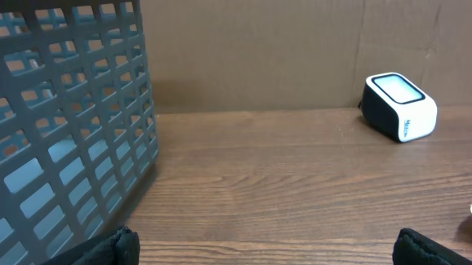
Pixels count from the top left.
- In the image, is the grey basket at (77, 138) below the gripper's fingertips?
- No.
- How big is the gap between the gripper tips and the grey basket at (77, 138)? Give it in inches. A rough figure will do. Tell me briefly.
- 8 inches from the fingertips.
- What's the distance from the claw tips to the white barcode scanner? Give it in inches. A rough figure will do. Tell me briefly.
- Approximately 17 inches.
